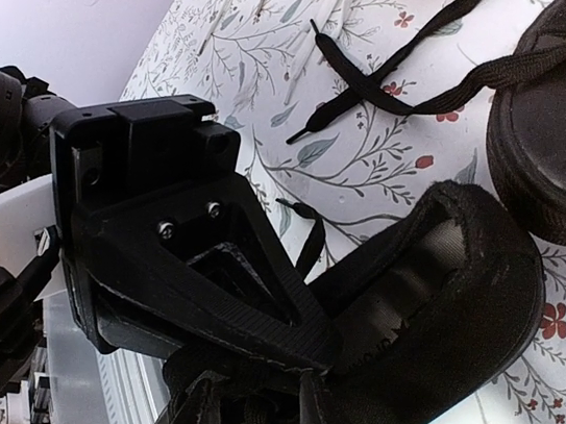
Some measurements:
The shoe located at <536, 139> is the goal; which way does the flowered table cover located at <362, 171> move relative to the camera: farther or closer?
closer
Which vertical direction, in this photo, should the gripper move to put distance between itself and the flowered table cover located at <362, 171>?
down
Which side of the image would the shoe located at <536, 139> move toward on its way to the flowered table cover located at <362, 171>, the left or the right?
left
